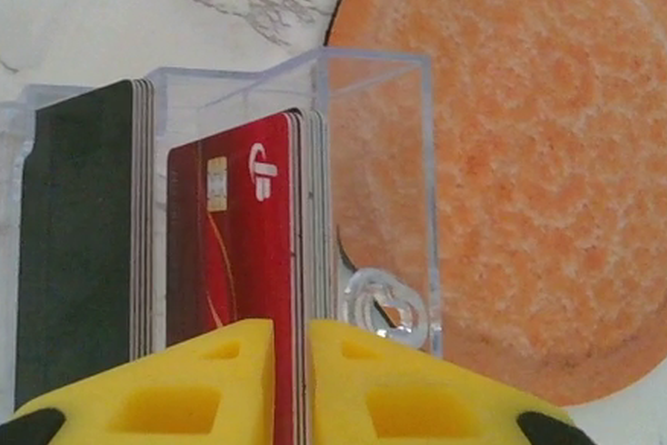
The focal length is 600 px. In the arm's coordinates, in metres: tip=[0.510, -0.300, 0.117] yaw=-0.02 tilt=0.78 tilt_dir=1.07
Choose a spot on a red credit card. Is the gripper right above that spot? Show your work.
Red credit card: pixel (250, 229)
Going straight down, the gripper lands at: (291, 351)
Gap right in the picture ≈ -0.004 m
Gap up in the picture ≈ 0.020 m
Picture right, in the arm's axes = (cos(yaw), sin(yaw)) = (cos(-0.02), sin(-0.02)) = (1.000, -0.020)
Picture up, in the arm's axes = (-sin(yaw), cos(yaw)) = (0.020, 1.000)
Move = gap right · picture right + gap up · picture up = -0.004 · (1.000, -0.020) + 0.020 · (0.020, 1.000) = (-0.004, 0.020) m
Goal = tip + move = (0.510, -0.300) + (-0.004, 0.020) = (0.506, -0.280) m
Length of the move = √((-0.004)² + 0.020²) = 0.02040 m
Lined up (within 0.02 m)? 0.02040 ≥ 0.02, so no
